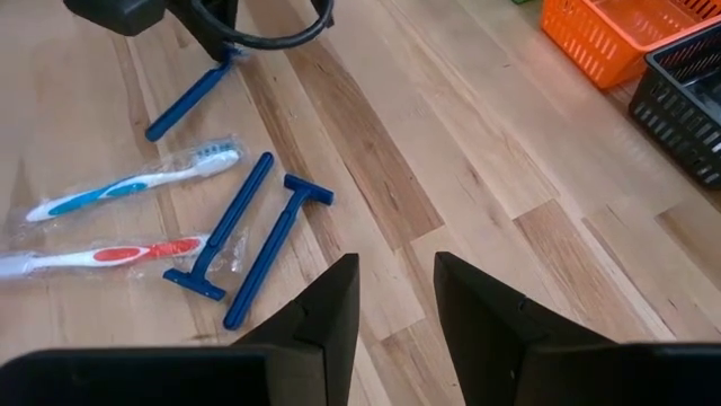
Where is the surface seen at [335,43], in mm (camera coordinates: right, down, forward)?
(-31, -151, 345)

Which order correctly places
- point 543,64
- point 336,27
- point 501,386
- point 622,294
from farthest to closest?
point 336,27 > point 543,64 > point 622,294 > point 501,386

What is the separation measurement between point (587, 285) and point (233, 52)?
347 mm

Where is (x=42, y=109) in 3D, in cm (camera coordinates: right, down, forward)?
(-29.4, -8.3, 32.4)

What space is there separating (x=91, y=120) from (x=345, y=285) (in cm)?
34.8

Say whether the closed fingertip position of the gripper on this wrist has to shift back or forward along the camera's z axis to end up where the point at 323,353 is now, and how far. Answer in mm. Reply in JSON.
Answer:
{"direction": "back", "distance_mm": 53}

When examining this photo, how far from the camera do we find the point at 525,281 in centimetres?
24.4

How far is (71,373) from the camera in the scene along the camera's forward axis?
0.112 ft

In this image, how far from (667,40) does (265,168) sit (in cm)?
30.3

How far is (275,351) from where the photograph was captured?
0.116 feet

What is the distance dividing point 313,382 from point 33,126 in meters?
0.401

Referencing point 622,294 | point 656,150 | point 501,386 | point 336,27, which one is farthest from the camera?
point 336,27

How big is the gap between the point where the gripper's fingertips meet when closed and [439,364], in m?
0.145

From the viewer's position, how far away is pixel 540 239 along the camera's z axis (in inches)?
10.06

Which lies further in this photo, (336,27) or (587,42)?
(336,27)

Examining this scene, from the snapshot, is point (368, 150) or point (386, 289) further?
point (368, 150)

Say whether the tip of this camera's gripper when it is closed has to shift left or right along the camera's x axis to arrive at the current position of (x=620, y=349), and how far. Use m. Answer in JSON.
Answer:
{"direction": "right", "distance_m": 0.017}

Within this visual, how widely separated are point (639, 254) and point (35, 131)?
0.491 metres

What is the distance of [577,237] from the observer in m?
0.255

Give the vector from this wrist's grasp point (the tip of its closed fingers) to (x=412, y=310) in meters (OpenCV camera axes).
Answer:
(0.019, 0.052, 0.130)

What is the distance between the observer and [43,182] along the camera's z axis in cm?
29.1

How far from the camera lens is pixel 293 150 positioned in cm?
29.5

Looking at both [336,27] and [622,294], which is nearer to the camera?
[622,294]

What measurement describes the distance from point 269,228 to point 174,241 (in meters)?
0.068

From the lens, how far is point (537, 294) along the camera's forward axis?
0.240m

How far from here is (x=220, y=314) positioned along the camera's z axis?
0.794 feet

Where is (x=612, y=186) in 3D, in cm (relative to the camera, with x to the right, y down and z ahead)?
(18.3, -1.2, 27.0)
